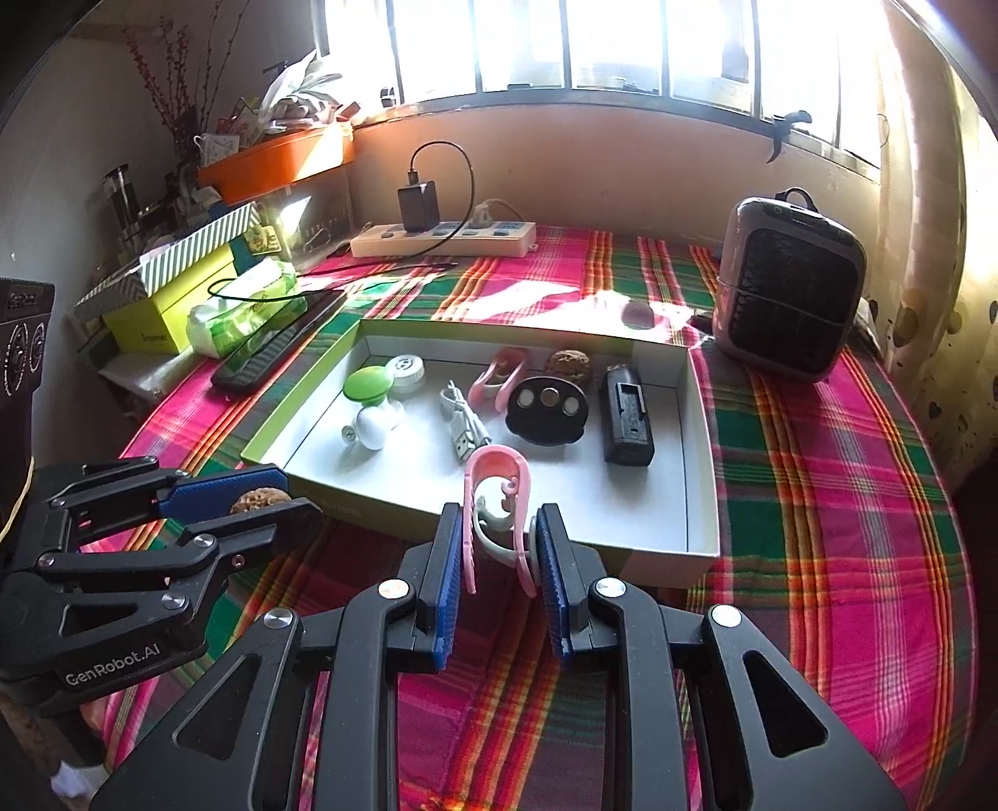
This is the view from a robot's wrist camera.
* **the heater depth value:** 7.9 in
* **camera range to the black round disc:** 8.5 in
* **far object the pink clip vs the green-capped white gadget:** the green-capped white gadget
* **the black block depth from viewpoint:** 8.0 in
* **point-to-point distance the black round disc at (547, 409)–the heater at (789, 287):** 7.9 in
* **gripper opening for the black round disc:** 1.8 in
